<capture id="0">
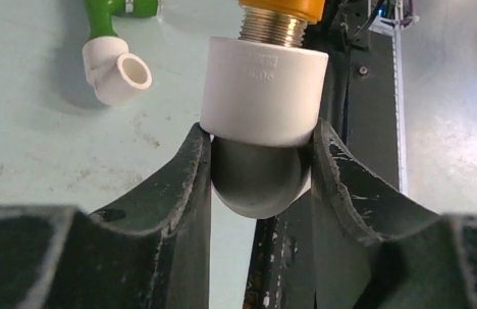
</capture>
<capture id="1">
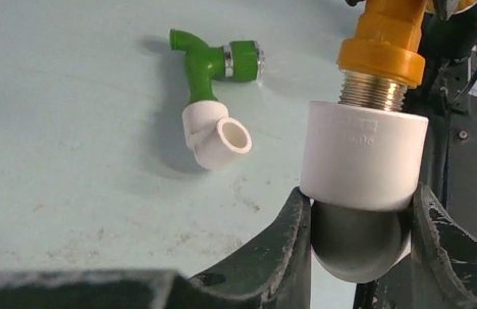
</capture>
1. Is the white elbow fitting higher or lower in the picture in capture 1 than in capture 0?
lower
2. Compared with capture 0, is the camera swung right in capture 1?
no
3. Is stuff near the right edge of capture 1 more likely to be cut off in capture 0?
no
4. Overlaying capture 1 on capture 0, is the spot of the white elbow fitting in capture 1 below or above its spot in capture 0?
below
